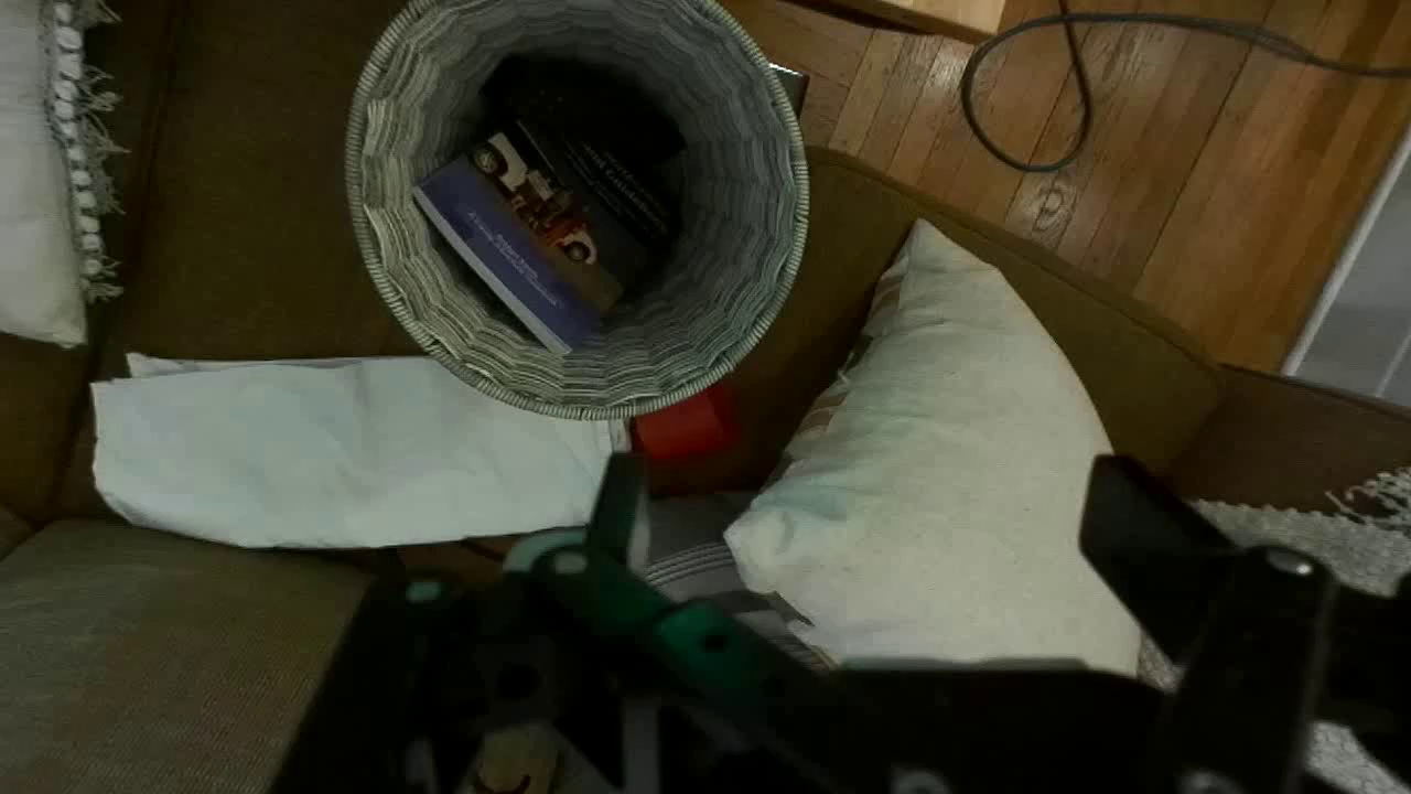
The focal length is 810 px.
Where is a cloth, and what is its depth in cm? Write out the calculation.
Position in the image: (345, 453)
Opposite edges: (358, 546), (359, 360)
Span in pixels = sqrt((359 - 358)**2 + (546 - 360)**2) = 186 px
True span ~ 18.3 cm
Depth = focal length * true span / span in pixels = 810 * 18.3 / 186 = 79.7 cm
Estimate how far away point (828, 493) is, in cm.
55.1
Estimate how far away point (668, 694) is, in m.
0.089
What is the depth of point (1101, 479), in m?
0.155
